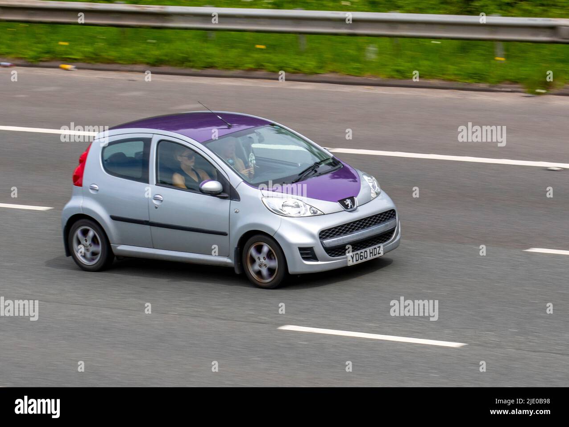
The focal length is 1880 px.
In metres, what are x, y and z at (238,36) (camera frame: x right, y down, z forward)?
(-0.89, -3.47, 36.81)

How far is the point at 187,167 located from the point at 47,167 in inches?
309

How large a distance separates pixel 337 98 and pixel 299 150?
1148 centimetres

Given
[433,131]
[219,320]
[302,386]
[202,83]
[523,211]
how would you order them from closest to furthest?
[302,386], [219,320], [523,211], [433,131], [202,83]

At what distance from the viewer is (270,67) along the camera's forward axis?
112 ft

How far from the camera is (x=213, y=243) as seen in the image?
18.3 meters

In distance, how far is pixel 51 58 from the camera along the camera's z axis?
36.6 metres

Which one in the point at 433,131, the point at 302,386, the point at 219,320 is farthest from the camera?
the point at 433,131

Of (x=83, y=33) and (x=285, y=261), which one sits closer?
(x=285, y=261)

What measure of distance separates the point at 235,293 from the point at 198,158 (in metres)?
1.50

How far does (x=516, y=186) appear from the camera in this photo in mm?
23456

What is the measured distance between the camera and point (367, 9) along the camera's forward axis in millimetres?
38596

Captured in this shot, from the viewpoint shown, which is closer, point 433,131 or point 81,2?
point 433,131

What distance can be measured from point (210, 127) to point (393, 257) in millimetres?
2342

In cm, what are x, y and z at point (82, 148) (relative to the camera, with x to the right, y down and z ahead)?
(-298, -95, 2768)

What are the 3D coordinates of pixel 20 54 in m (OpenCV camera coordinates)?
(-5.23, -3.15, 37.15)

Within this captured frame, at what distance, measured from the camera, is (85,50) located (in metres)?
36.9

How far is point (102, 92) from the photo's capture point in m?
32.7

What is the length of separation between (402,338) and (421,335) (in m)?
0.18

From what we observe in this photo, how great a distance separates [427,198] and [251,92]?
9.63m

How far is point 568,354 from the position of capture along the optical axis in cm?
1445

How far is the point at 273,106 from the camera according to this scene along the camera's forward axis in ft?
99.8
